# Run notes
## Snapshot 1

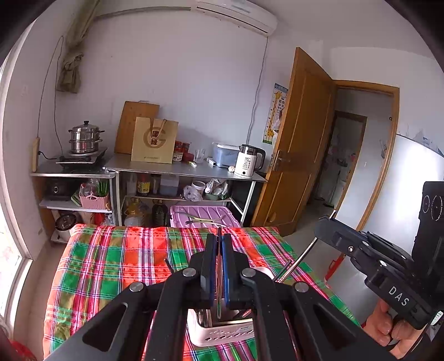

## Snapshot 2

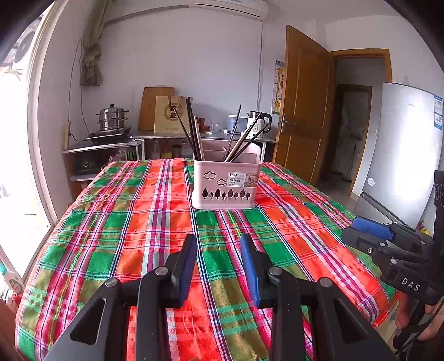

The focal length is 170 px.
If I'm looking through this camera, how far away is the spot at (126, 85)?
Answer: 48 inches
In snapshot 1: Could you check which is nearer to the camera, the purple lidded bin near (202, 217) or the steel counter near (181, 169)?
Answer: The steel counter
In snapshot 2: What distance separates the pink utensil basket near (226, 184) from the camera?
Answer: 14 inches
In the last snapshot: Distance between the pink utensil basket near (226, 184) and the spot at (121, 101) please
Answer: 63 inches
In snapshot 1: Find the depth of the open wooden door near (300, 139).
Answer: 53 inches
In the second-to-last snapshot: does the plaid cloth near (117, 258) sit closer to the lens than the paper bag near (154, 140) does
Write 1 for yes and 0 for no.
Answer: 1
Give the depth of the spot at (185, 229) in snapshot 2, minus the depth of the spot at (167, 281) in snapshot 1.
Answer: 9 inches
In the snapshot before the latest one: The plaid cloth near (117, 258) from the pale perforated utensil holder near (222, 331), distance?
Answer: 13 inches
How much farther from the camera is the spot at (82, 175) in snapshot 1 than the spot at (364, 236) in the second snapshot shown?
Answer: 27 inches
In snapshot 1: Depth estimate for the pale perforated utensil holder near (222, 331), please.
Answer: 9 inches
